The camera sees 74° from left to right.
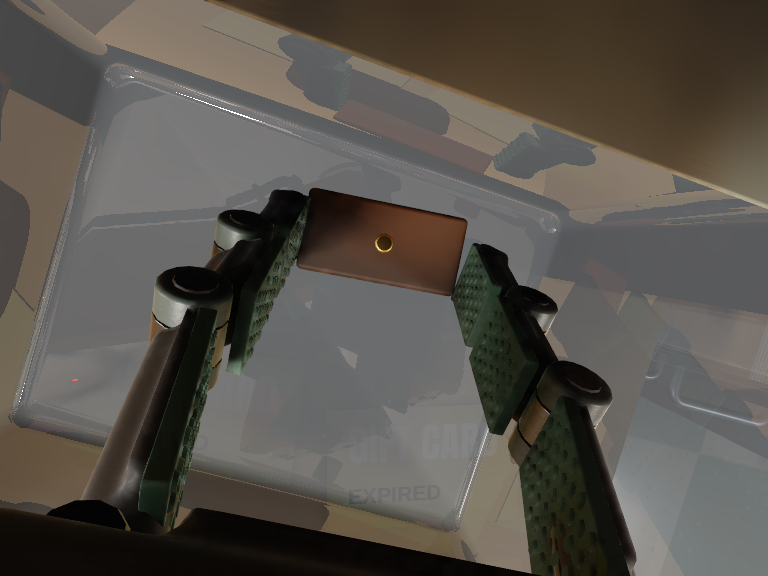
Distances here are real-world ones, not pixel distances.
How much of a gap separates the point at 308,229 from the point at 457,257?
0.056 metres

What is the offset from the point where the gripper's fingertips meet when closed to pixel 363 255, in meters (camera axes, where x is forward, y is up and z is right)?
(0.018, 0.007, -0.007)

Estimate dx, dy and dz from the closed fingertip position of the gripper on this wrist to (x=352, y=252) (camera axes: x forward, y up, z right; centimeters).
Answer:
(1.7, 0.8, -1.1)

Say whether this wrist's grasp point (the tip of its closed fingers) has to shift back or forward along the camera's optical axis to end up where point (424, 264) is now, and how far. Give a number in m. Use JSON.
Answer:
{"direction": "forward", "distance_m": 0.021}

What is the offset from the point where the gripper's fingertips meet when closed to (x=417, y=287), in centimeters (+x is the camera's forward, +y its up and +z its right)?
(2.1, -0.5, 1.3)

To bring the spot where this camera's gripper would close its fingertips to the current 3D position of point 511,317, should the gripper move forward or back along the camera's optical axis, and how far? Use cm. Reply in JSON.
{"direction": "back", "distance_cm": 3.0}

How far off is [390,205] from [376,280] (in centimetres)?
2.8

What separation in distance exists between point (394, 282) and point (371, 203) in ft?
0.099

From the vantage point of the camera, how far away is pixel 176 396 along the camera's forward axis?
0.080m

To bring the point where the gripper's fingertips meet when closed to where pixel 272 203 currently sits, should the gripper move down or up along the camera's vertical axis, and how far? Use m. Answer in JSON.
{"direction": "up", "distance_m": 0.022}

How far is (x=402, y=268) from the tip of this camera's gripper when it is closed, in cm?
2.1

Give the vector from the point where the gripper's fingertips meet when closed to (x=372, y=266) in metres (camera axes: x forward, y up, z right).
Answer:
(0.019, 0.003, -0.004)

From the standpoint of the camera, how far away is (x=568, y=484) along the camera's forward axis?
9.4 centimetres

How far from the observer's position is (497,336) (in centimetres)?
14.3

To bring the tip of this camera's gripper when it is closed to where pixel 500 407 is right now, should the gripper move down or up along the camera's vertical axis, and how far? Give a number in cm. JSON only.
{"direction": "down", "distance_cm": 3.5}

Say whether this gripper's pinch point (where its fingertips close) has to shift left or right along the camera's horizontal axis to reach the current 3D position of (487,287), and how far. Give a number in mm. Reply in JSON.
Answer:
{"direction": "right", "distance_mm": 33}

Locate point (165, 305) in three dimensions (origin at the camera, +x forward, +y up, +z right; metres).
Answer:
(0.103, -0.004, -0.044)

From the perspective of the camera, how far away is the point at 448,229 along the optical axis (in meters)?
0.191

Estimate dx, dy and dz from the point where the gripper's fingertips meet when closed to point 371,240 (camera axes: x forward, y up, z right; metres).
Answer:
(0.018, 0.013, -0.004)

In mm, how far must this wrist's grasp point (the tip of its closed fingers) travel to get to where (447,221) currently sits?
37
